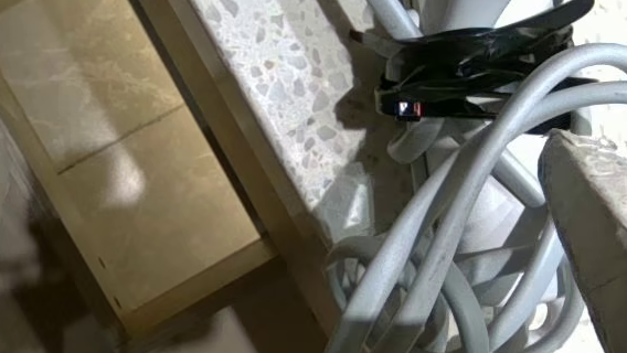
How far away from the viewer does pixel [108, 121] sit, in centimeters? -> roughly 72.3cm
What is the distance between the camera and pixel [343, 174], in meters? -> roughly 0.210m
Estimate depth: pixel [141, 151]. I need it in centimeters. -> roughly 72.7cm
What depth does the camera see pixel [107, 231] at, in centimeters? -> roughly 70.7cm
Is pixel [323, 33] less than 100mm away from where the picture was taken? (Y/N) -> N
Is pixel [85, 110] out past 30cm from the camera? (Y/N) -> Y
